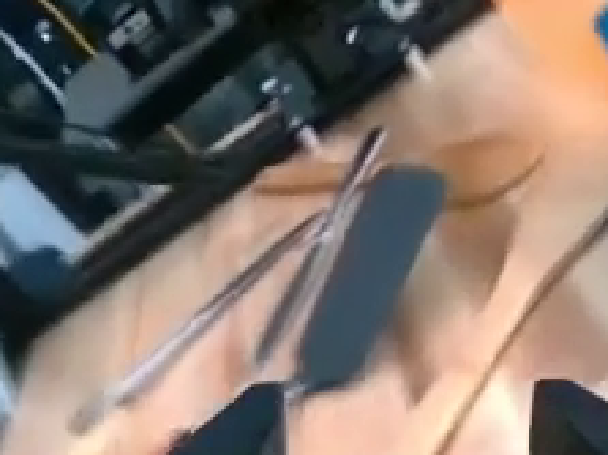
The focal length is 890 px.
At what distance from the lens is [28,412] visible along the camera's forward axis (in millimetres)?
677

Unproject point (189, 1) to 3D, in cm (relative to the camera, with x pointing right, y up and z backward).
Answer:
(-6.7, 13.4, -53.1)

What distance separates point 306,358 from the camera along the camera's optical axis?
17.86 inches

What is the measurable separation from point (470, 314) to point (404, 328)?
0.126 ft

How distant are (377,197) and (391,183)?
0.012m

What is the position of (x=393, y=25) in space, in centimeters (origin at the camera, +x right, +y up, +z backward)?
(7.7, 16.9, -74.6)

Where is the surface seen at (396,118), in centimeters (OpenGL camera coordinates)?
(7.1, 8.2, -66.6)

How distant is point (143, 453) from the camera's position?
19.79 inches

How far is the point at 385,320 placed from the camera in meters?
0.419

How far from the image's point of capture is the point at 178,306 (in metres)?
0.652

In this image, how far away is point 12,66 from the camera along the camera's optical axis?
12.984ft

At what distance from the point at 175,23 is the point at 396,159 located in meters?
0.176

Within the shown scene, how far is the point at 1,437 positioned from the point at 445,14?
48.8cm

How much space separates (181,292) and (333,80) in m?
0.223

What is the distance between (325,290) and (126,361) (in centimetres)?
21.3

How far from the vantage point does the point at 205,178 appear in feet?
2.504

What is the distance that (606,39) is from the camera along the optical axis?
0.380 meters

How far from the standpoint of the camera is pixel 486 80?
612 mm
